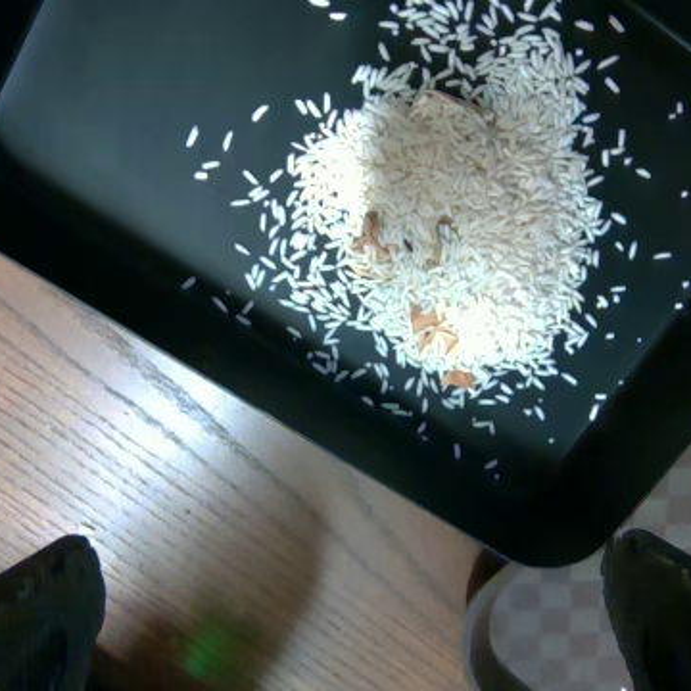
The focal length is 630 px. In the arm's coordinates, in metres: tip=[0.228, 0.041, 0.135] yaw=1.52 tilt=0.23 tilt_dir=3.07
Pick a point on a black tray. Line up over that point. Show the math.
Black tray: pixel (39, 106)
Going straight down, the gripper lands at: (344, 351)
Error right in the picture ≈ -0.109 m
Error up in the picture ≈ 0.087 m
Picture right, in the arm's axes = (cos(yaw), sin(yaw)) = (cos(1.52), sin(1.52)) = (0.051, 0.999)
Picture up, in the arm's axes = (-sin(yaw), cos(yaw)) = (-0.999, 0.051)
Move = error right × picture right + error up × picture up = -0.109 × (0.051, 0.999) + 0.087 × (-0.999, 0.051) = (-0.092, -0.104) m
Target = tip + move = (0.228, 0.041) + (-0.092, -0.104) = (0.136, -0.063) m
Distance to move = √((-0.092)² + (-0.104)²) = 0.139 m
Lined up to begin with (within 0.02 m)? 0.139 ≥ 0.02, so no
